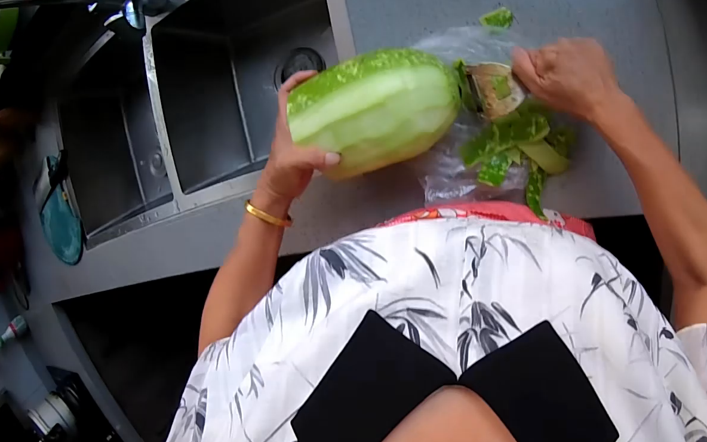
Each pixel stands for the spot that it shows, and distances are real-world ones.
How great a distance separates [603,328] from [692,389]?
0.07 meters

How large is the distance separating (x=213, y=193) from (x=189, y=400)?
390 mm

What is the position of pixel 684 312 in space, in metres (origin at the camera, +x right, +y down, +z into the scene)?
(0.290, 0.069, 0.222)

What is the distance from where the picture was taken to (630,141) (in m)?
0.25

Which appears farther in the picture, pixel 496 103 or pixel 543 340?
pixel 496 103

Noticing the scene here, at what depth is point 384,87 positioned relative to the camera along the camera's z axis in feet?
1.02

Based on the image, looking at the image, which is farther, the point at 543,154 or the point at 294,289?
the point at 543,154

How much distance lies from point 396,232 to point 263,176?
0.664ft

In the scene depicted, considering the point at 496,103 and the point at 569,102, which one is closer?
the point at 569,102

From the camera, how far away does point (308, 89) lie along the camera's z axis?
0.35 m

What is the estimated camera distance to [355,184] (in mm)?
470

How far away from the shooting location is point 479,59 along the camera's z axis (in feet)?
1.15

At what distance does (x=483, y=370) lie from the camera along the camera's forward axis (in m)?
0.16

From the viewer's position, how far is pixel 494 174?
37.9cm

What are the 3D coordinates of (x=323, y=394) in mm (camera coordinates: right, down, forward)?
(-18, 87, 174)

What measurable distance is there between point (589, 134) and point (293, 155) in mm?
316

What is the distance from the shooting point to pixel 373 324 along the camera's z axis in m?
0.20

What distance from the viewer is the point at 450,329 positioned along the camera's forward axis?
0.19 meters

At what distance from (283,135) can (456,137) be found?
0.19m

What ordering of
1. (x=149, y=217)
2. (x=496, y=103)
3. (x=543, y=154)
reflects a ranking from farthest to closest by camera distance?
(x=149, y=217) → (x=543, y=154) → (x=496, y=103)

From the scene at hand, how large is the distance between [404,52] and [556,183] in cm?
22.8

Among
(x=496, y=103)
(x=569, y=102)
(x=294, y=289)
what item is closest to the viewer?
(x=294, y=289)

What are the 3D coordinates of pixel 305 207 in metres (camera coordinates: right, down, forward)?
(-0.067, -0.019, 0.510)
